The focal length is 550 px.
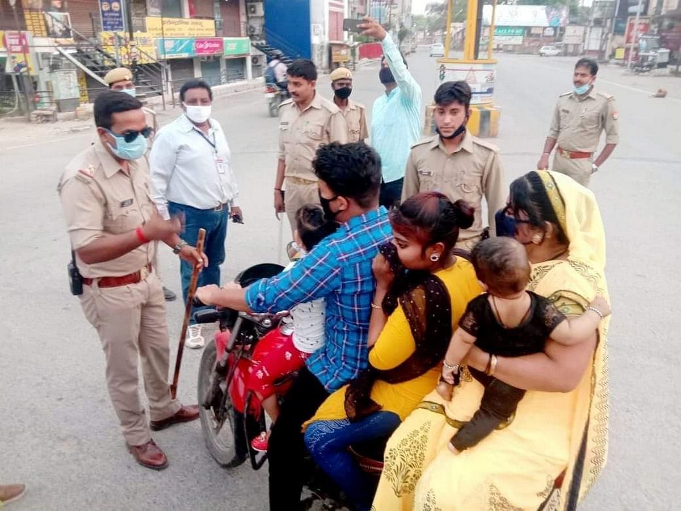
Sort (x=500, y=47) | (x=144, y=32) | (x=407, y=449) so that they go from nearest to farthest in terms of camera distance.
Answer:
(x=407, y=449) < (x=144, y=32) < (x=500, y=47)

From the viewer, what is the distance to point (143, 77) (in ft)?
65.3

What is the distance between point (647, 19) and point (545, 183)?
155 feet

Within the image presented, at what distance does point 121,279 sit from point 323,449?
1.32 metres

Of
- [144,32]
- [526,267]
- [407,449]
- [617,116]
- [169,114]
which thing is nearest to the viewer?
[526,267]

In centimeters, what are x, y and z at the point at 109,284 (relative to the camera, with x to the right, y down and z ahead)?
(-110, 14, 261)

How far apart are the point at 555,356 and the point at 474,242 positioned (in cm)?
198

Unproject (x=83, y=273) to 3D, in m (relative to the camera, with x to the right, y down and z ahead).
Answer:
(-1.22, 0.09, 2.60)

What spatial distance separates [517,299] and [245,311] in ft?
3.48

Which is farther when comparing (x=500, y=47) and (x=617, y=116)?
(x=500, y=47)

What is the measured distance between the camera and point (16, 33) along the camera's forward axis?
14836mm

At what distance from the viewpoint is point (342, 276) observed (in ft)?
6.22

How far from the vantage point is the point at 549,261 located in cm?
165

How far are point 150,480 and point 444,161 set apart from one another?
8.06 feet

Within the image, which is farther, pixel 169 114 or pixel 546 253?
pixel 169 114

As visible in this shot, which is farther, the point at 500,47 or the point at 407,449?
the point at 500,47

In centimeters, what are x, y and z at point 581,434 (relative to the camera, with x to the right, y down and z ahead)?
(70, 52, 158)

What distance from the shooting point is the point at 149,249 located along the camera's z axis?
2.79 m

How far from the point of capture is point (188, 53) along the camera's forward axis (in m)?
23.5

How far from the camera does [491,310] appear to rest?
1.52 metres

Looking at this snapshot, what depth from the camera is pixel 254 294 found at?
6.48 ft

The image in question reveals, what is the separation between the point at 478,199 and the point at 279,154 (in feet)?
6.67

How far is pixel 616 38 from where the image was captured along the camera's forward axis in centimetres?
4809
